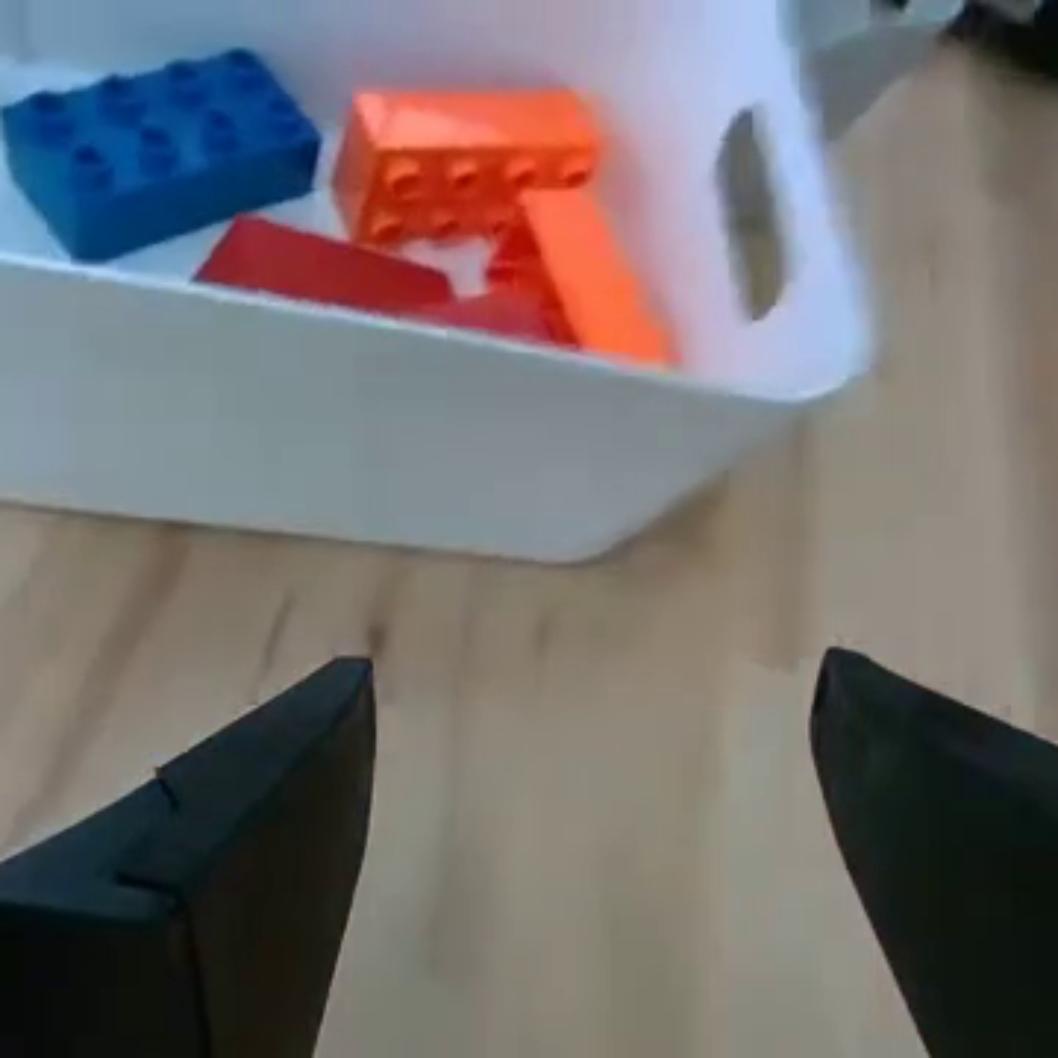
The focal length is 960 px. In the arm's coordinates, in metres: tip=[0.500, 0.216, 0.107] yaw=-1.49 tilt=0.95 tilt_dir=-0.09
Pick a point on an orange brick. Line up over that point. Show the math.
Orange brick: pixel (445, 151)
Spot straight below the gripper: (443, 888)
Offset right in the image ≈ -0.014 m
Offset up in the image ≈ 0.161 m
Image right, in the arm's axes = (cos(yaw), sin(yaw)) = (cos(-1.49), sin(-1.49)) = (0.081, -0.997)
Image up, in the arm's axes = (-sin(yaw), cos(yaw)) = (0.997, 0.081)
Move = offset right * image right + offset up * image up = -0.014 * (0.081, -0.997) + 0.161 * (0.997, 0.081) = (0.159, 0.027) m
Goal = tip + move = (0.500, 0.216) + (0.159, 0.027) = (0.659, 0.243) m
Length of the move = sqrt(0.159^2 + 0.027^2) = 0.161 m
Already lined up (within 0.02 m)? 0.161 >= 0.02, so no
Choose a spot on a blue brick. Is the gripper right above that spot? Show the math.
Blue brick: pixel (157, 151)
Spot straight below the gripper: (443, 888)
Offset right in the image ≈ -0.080 m
Offset up in the image ≈ 0.145 m
Image right, in the arm's axes = (cos(yaw), sin(yaw)) = (cos(-1.49), sin(-1.49)) = (0.081, -0.997)
Image up, in the arm's axes = (-sin(yaw), cos(yaw)) = (0.997, 0.081)
Move = offset right * image right + offset up * image up = -0.080 * (0.081, -0.997) + 0.145 * (0.997, 0.081) = (0.138, 0.092) m
Goal = tip + move = (0.500, 0.216) + (0.138, 0.092) = (0.638, 0.308) m
Length of the move = sqrt(0.138^2 + 0.092^2) = 0.166 m
Lined up (within 0.02 m)? 0.166 >= 0.02, so no
